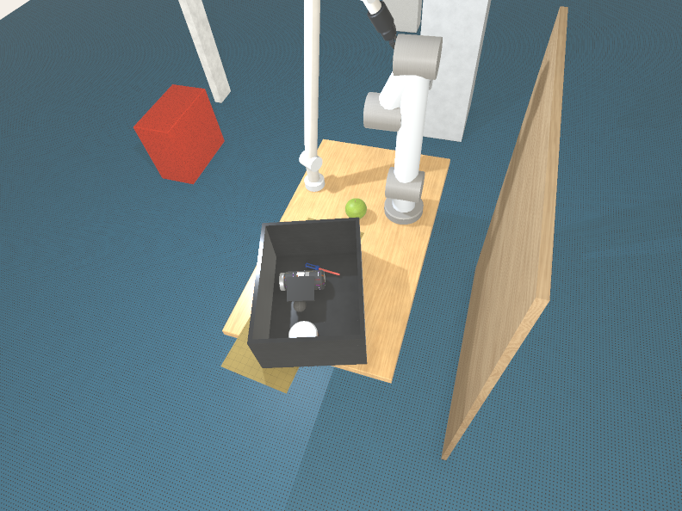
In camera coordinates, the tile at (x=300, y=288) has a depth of 1.28 m.
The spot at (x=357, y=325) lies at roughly 1.27 m from the camera.
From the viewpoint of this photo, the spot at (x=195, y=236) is 2.45 m away.
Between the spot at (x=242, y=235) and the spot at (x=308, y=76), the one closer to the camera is the spot at (x=308, y=76).
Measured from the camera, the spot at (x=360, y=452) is 1.71 m away.
